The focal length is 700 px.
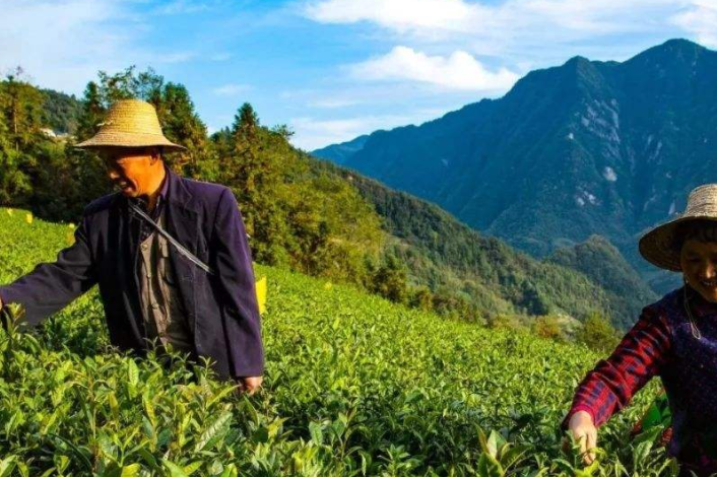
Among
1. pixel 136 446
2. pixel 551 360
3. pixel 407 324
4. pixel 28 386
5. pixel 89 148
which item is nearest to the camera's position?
pixel 136 446

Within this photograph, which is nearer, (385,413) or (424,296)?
(385,413)

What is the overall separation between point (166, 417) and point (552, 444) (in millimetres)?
1265

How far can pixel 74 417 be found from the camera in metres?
2.13

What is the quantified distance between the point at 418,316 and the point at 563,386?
11.0m

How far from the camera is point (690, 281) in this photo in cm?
276

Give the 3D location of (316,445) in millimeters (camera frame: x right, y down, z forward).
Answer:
(-119, 586, 1962)

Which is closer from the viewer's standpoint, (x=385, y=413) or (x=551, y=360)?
(x=385, y=413)

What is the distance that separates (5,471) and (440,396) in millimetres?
2230

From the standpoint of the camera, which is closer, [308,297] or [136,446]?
[136,446]

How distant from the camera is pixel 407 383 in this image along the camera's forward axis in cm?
421

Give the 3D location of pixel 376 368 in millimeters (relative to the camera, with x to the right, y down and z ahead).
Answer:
(109, 795, 4213)

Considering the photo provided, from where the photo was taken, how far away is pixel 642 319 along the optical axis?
2.85 metres

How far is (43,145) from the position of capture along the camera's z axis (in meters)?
59.4

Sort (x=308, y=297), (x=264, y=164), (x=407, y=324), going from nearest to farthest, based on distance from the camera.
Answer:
(x=407, y=324) → (x=308, y=297) → (x=264, y=164)

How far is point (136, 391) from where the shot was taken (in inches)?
93.9

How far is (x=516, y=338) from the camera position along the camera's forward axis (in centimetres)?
1405

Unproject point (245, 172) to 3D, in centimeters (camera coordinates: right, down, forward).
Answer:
(-763, -447, 4801)

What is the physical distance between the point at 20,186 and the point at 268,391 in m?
56.3

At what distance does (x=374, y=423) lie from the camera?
8.73 feet

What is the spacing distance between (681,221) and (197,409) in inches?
79.9

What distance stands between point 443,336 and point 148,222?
7904 mm

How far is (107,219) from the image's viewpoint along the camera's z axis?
3.89 metres
